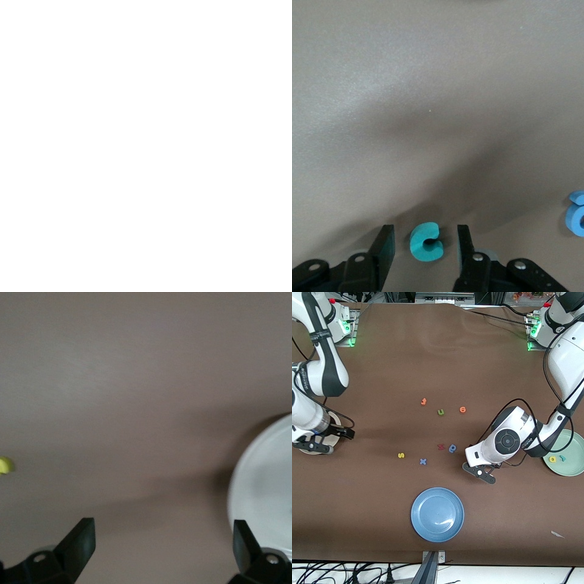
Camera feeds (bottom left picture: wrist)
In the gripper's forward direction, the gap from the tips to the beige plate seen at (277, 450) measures 9cm.
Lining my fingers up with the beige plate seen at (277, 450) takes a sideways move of 11cm right.
